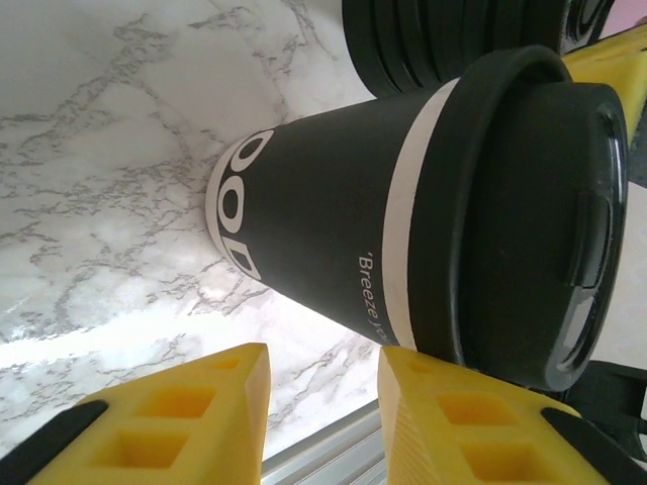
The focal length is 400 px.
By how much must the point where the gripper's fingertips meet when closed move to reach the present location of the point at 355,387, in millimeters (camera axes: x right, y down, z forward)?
(21, 66, 164)

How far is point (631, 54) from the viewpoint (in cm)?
11.3

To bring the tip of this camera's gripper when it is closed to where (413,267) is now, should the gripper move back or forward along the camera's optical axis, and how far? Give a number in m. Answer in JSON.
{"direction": "back", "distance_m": 0.018}

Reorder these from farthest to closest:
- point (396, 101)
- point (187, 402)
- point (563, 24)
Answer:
point (563, 24) > point (396, 101) > point (187, 402)

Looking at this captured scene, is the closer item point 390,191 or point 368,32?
point 390,191

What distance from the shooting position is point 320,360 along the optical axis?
0.227m

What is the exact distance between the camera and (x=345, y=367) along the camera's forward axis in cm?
24.6

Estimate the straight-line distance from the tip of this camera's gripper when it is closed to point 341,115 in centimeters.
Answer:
6.6

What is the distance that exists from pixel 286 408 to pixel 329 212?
15.4cm

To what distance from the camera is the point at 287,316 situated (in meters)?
0.201

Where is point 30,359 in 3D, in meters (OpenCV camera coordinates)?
(-0.090, 0.037, 0.121)

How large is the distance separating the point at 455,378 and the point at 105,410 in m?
0.059

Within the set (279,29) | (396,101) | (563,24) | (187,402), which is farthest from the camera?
(279,29)

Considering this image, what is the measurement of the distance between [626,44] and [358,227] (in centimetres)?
11.6

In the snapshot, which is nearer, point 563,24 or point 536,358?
point 536,358

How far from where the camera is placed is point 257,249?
0.127m

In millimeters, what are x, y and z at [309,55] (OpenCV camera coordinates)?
(-6, -87, 185)

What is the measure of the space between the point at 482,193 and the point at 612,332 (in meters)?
0.767

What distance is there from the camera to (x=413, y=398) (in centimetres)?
6.6

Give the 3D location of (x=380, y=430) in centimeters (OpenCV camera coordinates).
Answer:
(4.4, 14.3, 29.7)

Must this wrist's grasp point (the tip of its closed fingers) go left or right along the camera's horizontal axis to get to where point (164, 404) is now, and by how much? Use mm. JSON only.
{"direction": "left", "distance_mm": 29}

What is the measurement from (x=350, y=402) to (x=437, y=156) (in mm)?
221

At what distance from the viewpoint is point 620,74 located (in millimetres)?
112

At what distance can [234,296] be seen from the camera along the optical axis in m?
0.174

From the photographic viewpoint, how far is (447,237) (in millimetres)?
71

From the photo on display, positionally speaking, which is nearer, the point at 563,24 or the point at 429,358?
the point at 429,358

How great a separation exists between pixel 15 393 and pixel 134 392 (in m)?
0.084
